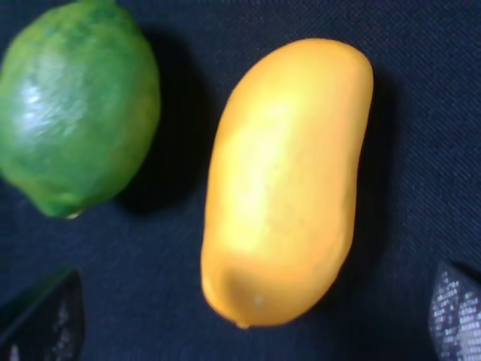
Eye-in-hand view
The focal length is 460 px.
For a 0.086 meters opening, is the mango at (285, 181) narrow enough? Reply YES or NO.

YES

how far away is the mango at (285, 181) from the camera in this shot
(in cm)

16.5 centimeters

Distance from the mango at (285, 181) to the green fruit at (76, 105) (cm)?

8.3 centimeters

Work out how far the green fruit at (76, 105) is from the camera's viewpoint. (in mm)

172 millimeters

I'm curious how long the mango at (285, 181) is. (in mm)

111 millimeters

